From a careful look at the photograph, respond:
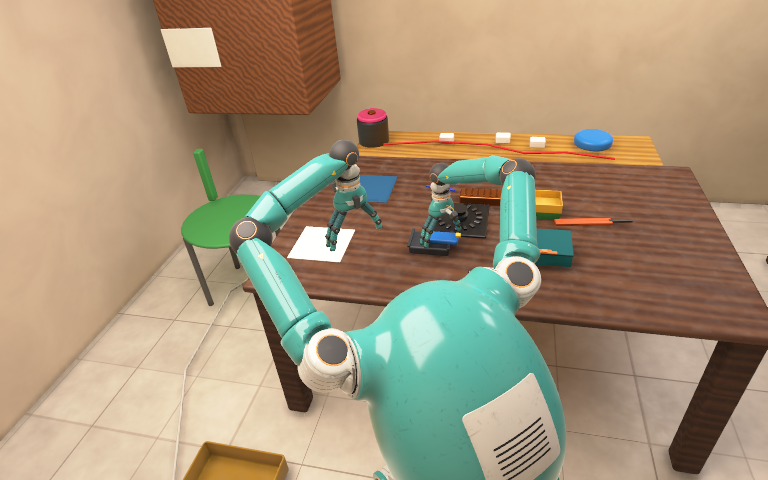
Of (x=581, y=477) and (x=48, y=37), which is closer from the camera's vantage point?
(x=581, y=477)

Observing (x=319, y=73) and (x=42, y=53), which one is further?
(x=319, y=73)

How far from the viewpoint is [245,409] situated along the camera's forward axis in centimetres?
213.1

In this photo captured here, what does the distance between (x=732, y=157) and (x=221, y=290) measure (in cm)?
307.7

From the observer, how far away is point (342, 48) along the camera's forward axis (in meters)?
3.074

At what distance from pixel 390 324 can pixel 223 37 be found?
2.166 meters

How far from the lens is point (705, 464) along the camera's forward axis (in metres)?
1.789

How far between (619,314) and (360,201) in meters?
0.827

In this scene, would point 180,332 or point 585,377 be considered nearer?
point 585,377

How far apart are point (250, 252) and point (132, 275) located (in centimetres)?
208.3

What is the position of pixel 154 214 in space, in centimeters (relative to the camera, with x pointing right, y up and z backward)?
(-135.4, 15.0, -292.9)

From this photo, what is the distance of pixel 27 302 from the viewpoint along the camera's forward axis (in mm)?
2171

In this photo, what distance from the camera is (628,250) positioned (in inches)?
65.82

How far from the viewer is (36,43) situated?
2.127m

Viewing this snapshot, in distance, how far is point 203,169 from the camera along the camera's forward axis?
2.550 m

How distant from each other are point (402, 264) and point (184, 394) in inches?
49.01

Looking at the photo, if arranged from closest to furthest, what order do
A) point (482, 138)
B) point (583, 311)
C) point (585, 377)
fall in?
point (583, 311), point (585, 377), point (482, 138)

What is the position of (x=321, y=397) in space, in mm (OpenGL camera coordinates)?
(-271, -683, -2151)

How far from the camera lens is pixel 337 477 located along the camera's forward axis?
6.082ft

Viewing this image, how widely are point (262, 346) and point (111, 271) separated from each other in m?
0.947

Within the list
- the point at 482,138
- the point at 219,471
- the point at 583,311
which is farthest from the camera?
the point at 482,138

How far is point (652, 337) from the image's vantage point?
2.281 m

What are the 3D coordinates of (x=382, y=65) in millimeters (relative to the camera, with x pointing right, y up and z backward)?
(-9, 1083, -3081)
